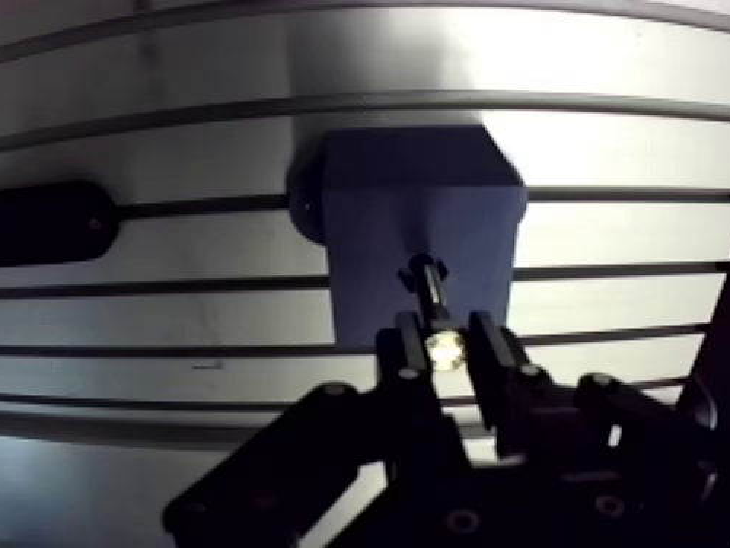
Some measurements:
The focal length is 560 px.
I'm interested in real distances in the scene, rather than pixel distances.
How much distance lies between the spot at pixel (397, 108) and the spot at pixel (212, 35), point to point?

Approx. 9.3 centimetres

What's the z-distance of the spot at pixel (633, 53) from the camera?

Approx. 23.6 centimetres

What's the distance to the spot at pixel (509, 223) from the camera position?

Approx. 21.0 centimetres

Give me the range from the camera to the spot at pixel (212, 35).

Approx. 23.2 centimetres

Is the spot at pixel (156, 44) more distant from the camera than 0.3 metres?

No

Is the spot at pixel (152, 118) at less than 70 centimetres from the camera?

Yes

